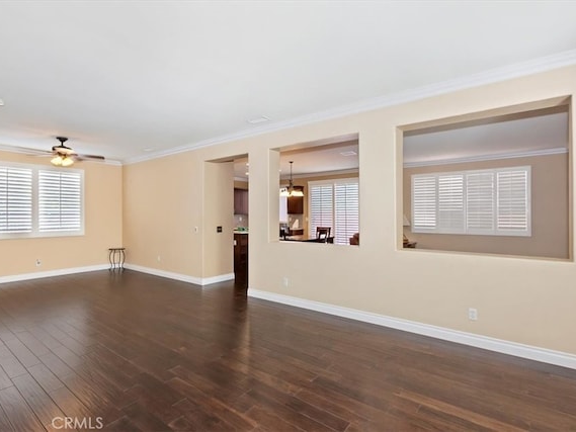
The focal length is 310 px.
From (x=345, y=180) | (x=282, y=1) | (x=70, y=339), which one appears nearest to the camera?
(x=282, y=1)

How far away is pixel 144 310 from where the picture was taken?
4.43 meters

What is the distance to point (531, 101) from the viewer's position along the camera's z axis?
3.09 m

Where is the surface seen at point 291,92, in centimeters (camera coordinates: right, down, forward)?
(3, -142, 360)

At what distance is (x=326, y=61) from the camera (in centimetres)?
289

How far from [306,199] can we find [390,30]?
26.1ft

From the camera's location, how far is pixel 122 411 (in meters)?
2.14

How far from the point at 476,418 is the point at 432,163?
669cm

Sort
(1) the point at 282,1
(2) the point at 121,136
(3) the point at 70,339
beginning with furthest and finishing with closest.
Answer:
1. (2) the point at 121,136
2. (3) the point at 70,339
3. (1) the point at 282,1

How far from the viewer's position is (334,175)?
31.7 ft

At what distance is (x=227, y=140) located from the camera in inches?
219

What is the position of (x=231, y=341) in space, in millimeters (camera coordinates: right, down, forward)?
(-618, 1363, 3377)

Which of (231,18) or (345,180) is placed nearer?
(231,18)

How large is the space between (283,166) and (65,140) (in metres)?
4.89

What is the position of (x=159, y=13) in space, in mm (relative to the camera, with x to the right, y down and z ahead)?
(-891, -1401, 2134)

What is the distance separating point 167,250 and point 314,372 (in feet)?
16.4

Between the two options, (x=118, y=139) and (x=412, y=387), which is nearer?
(x=412, y=387)

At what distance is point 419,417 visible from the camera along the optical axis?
2.15m

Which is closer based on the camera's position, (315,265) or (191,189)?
(315,265)

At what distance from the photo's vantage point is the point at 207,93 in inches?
141

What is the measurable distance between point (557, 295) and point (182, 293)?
4958mm

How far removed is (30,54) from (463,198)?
314 inches

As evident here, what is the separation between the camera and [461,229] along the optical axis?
7.45 meters
